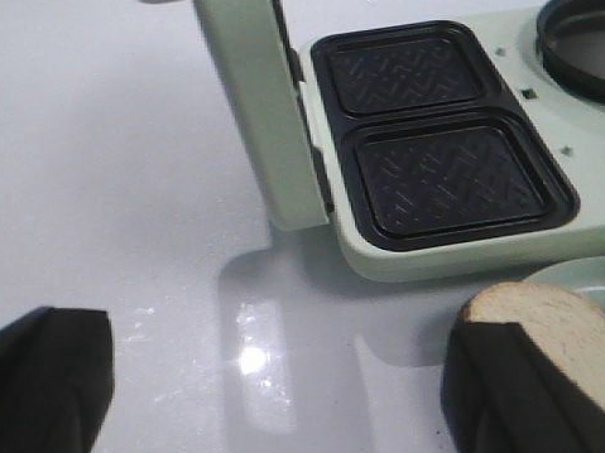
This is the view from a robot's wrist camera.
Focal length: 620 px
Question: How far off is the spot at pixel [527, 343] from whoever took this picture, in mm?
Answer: 102 millimetres

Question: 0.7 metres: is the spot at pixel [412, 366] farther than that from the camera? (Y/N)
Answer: N

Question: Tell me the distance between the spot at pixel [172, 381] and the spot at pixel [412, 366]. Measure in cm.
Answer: 14.9 centimetres

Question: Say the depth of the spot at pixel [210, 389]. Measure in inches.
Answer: 15.1 inches

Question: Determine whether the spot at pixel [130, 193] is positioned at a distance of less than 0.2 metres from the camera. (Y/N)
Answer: N

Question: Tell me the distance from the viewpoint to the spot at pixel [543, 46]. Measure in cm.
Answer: 46.9 centimetres

